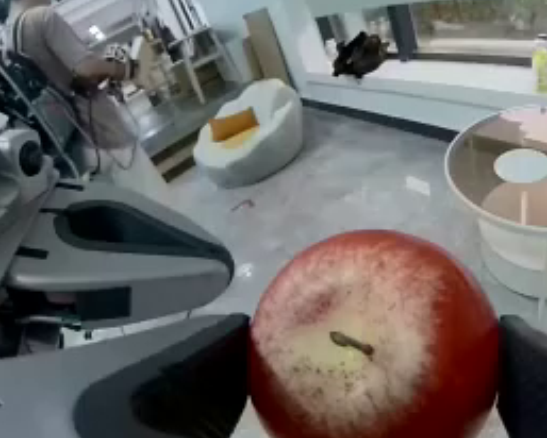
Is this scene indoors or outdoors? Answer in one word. Indoors
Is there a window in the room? Yes, there is a window at the top of the photo.
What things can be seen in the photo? A red apple, gray and black gripper parts, a white rounded chair with an orange cushion, a round table, a window and a person are in view.
From the camera's viewpoint, is point <290, 226> closer in than the red apple near <371, 356>? Yes or no? No.
How far from the red apple near <371, 356> is point <267, 332>? Approximately 3.0 centimeters.
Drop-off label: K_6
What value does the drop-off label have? The drop-off label is K_6.
